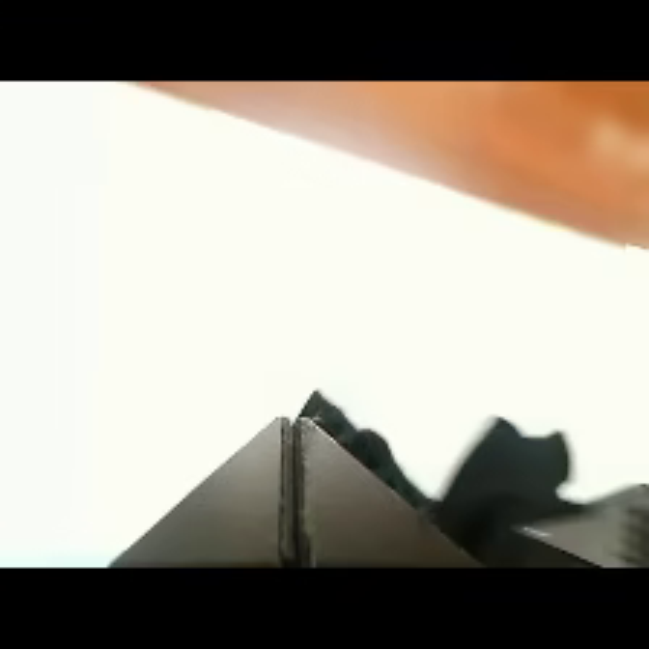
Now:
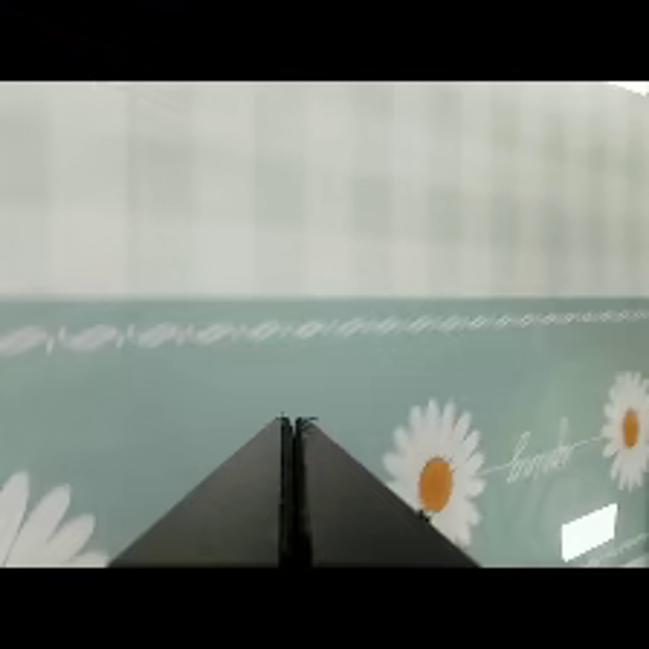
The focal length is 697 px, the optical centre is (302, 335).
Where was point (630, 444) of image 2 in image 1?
out of view
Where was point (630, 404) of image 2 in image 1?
out of view
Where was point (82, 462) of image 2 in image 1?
out of view
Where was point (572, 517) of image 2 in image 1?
out of view
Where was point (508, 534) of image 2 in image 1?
out of view
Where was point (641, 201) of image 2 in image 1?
out of view
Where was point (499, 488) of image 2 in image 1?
out of view
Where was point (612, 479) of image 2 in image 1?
out of view
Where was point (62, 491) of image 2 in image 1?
out of view
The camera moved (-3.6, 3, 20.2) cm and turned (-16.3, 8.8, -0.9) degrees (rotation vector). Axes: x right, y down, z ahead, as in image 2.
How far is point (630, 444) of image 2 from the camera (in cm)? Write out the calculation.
In image 1: out of view, so can't triangulate
Estimated depth ≈ 67.3 cm
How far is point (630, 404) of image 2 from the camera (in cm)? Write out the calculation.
In image 1: out of view, so can't triangulate
Estimated depth ≈ 67.4 cm
